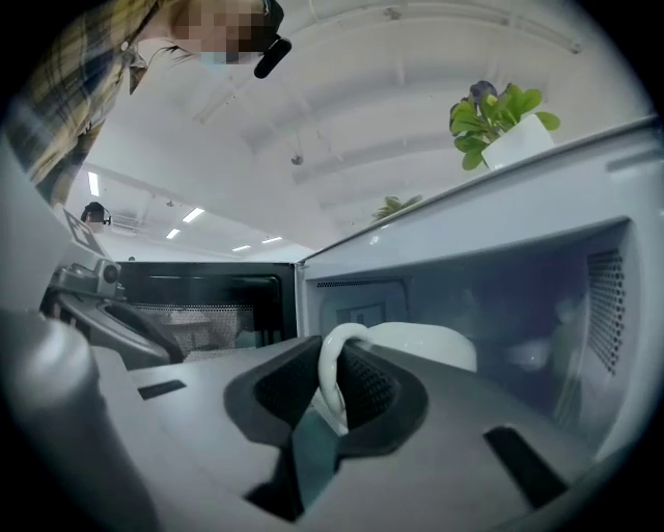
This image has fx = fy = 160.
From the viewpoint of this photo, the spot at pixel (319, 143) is 2.6 metres away.
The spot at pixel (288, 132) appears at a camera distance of 2.3 metres.
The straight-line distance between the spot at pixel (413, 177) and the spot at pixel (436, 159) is 0.7 metres.
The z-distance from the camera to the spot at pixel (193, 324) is 0.2 metres.
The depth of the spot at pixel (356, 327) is 0.1 metres.
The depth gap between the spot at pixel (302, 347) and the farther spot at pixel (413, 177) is 3.3 metres.
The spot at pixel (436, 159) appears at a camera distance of 2.8 metres.
